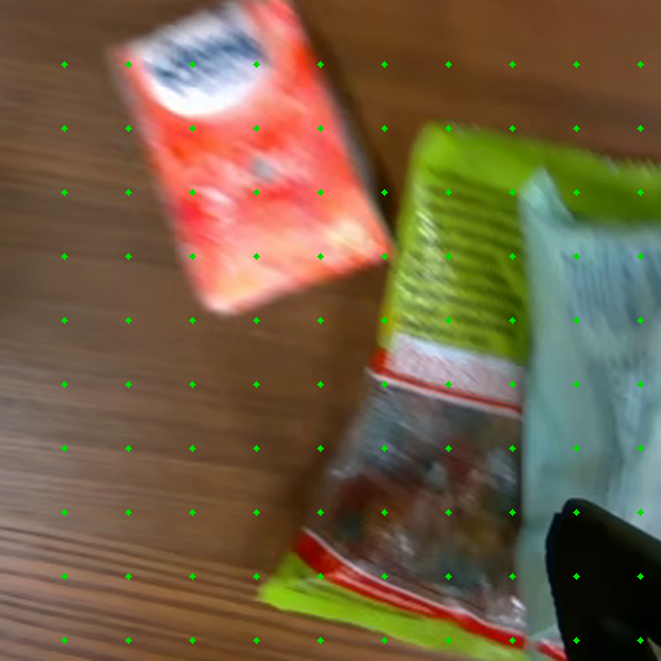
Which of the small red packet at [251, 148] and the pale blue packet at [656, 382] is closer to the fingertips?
the small red packet
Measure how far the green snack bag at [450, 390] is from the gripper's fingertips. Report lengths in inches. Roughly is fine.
4 in
